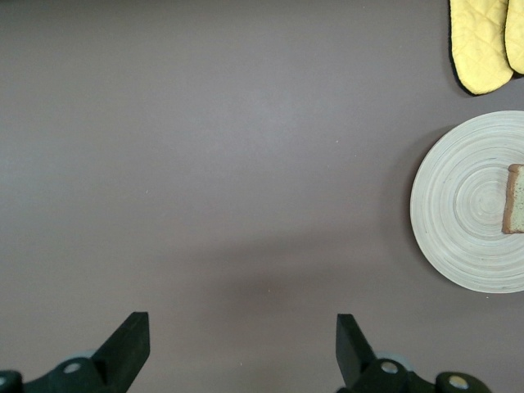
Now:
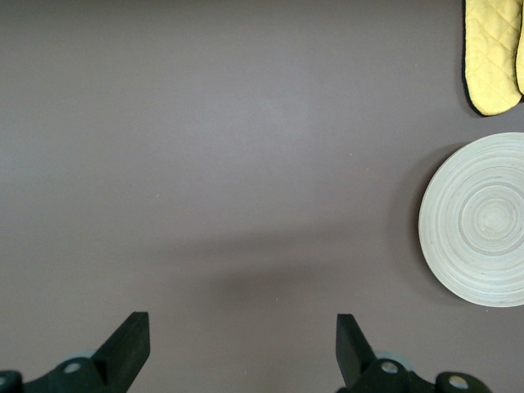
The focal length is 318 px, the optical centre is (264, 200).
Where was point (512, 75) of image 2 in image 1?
[501, 51]
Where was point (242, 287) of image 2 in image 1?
[234, 285]
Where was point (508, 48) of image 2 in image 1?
[496, 23]
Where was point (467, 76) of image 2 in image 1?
[454, 55]
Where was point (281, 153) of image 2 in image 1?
[265, 147]
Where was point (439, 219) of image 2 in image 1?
[432, 206]
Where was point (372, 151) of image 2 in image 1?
[359, 139]
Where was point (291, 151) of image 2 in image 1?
[276, 145]
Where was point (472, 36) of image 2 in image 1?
[458, 13]
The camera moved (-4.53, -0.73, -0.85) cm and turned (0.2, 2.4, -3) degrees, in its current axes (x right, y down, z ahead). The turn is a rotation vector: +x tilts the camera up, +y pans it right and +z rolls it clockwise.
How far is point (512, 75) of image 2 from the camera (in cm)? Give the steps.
Same point in image 1: (501, 51)
Lens distortion: small
Corrected for the turn = (501, 51) rotated by (-0.2, -2.4, 3) degrees = (488, 69)
Parallax in x = 488 − 512 = -24 px
Pixels from centre = 488 − 264 = 224 px
Depth = (focal length × move right − pixels from centre × move ahead) ÷ parallax = (318 × (-4.53) − 224 × (-0.85)) ÷ (-24) = (-1440.54 − (-190.4)) ÷ (-24) = -1250.14 ÷ (-24) = 52.1 cm
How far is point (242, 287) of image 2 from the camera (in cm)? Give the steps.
Same point in image 1: (234, 285)
Lens distortion: small
Corrected for the turn = (234, 285) rotated by (-0.2, -2.4, 3) degrees = (216, 285)
Parallax in x = 216 − 242 = -26 px
Pixels from centre = 216 − 264 = -48 px
Depth = (focal length × move right − pixels from centre × move ahead) ÷ parallax = (318 × (-4.53) − (-48) × (-0.85)) ÷ (-26) = (-1440.54 − 40.8) ÷ (-26) = -1481.34 ÷ (-26) = 57.0 cm
